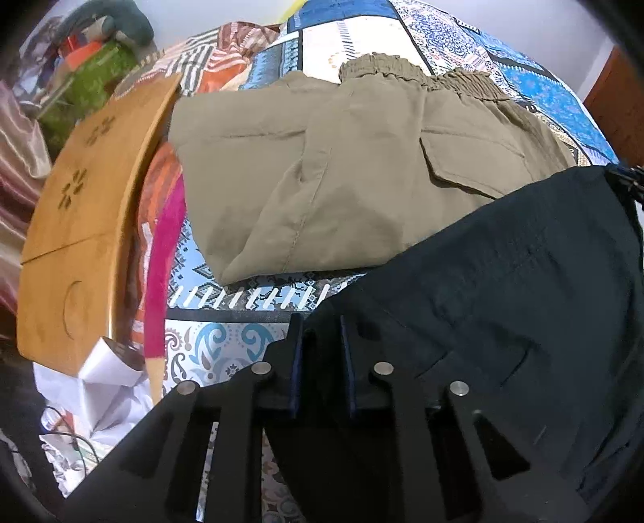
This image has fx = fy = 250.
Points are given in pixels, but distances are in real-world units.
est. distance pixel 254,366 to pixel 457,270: 3.8 inches
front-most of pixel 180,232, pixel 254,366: pixel 254,366
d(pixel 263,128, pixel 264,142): 0.5 inches
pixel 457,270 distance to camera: 4.1 inches
